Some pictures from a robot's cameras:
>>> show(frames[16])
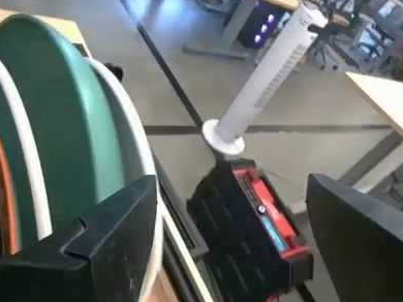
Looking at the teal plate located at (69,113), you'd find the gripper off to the right in this shot.
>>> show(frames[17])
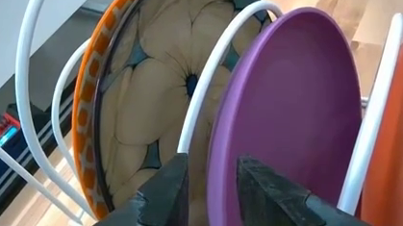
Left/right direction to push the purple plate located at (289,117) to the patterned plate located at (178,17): left.
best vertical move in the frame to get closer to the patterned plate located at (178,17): up
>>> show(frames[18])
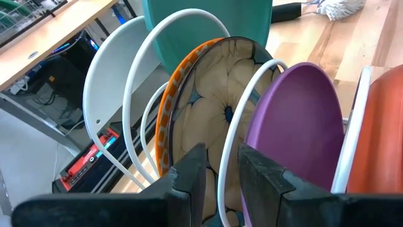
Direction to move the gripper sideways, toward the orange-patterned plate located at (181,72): left.
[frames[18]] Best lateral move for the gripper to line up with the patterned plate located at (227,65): right.
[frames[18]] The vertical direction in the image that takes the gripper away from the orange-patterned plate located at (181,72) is down.
